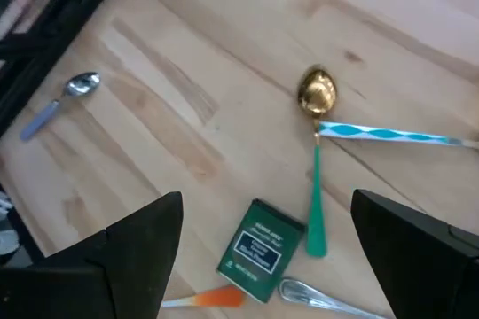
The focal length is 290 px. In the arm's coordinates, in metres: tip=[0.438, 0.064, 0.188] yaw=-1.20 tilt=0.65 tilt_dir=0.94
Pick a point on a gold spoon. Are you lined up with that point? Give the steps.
Gold spoon: at (317, 90)
Where the gripper would land, going straight down: (332, 209)
Error right in the picture ≈ -0.008 m
Error up in the picture ≈ 0.122 m
Picture right, in the arm's axes = (cos(yaw), sin(yaw)) = (cos(-1.20), sin(-1.20)) = (0.362, -0.932)
Picture up, in the arm's axes = (-sin(yaw), cos(yaw)) = (0.932, 0.362)
Move = error right × picture right + error up × picture up = -0.008 × (0.362, -0.932) + 0.122 × (0.932, 0.362) = (0.111, 0.052) m
Goal = tip + move = (0.438, 0.064) + (0.111, 0.052) = (0.549, 0.116) m
Length of the move = √(0.111² + 0.052²) = 0.123 m
Lined up (within 0.02 m)? 0.123 ≥ 0.02, so no
